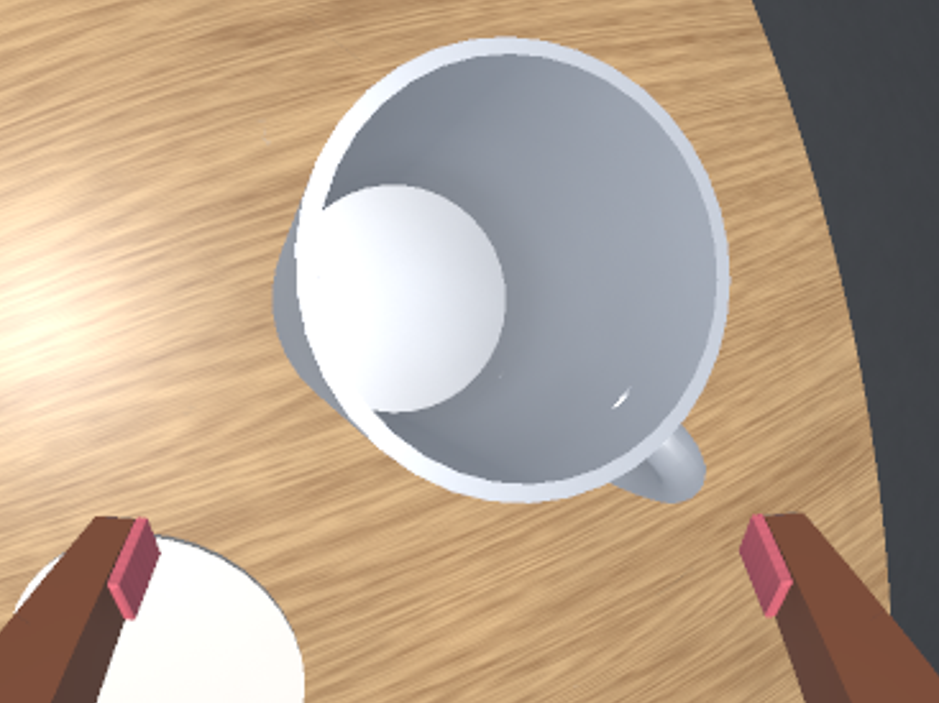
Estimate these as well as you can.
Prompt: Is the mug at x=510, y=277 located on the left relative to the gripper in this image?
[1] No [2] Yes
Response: [1] No

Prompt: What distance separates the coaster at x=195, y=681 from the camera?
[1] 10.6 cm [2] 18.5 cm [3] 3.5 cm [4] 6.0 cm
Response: [2] 18.5 cm

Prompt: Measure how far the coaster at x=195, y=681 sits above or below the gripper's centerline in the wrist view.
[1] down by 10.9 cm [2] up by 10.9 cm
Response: [1] down by 10.9 cm

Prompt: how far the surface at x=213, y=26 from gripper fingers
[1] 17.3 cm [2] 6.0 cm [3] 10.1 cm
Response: [1] 17.3 cm

